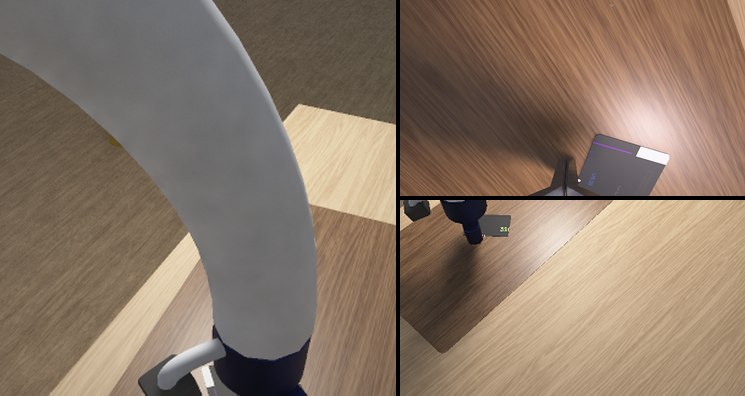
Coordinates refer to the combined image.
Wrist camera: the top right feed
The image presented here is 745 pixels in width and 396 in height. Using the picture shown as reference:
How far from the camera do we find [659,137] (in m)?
0.103

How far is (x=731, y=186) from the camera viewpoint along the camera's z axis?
0.375 ft

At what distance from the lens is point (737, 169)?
11.1 centimetres

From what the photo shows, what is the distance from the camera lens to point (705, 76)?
3.69 inches

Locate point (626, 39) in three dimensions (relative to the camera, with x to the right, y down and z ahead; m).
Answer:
(0.030, -0.033, 0.088)

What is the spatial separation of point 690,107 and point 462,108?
0.141 metres

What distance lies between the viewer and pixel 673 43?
8.9cm

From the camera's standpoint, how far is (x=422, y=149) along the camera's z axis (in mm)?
101

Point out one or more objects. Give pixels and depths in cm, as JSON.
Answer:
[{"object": "card", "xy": [621, 167], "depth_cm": 10.7}]

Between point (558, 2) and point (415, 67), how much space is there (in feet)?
0.290

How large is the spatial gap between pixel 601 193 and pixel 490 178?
79 mm

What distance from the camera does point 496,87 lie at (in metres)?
0.093

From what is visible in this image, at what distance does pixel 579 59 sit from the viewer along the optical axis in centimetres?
9.0

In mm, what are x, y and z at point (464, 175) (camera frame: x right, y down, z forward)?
(-74, 52, 107)
